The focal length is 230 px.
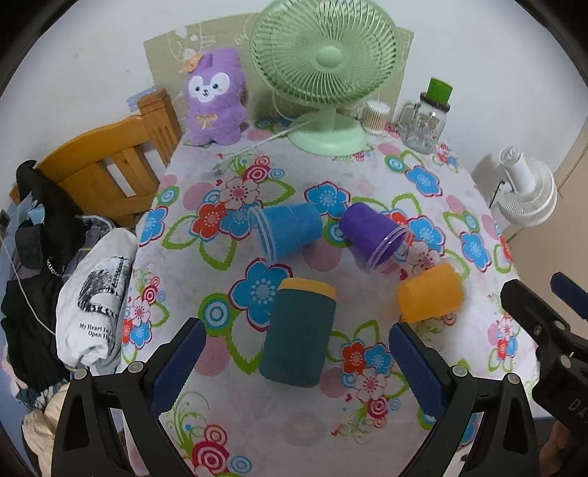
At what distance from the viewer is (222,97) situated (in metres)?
0.349

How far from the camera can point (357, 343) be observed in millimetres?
254

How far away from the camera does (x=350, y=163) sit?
1.329ft

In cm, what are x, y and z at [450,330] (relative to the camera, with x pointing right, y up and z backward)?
(22.1, -10.7, -25.5)

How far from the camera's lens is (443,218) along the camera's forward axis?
34.6 cm

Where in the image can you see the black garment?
(58, 267)

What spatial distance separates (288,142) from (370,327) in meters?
0.389

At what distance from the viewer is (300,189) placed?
0.369 m

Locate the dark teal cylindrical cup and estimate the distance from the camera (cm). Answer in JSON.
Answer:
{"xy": [298, 332], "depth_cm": 21.0}

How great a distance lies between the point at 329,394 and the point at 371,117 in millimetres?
541

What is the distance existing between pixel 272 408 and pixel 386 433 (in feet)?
0.476

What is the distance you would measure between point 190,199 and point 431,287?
395 millimetres

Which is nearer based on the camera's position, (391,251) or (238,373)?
(238,373)

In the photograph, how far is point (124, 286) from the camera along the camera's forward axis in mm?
420

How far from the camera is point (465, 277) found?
29.2 centimetres

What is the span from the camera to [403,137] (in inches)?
17.71

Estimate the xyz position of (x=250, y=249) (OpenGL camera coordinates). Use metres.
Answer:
(-0.065, 0.008, -0.315)

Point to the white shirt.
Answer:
(96,305)

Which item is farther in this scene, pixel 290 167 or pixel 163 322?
pixel 290 167
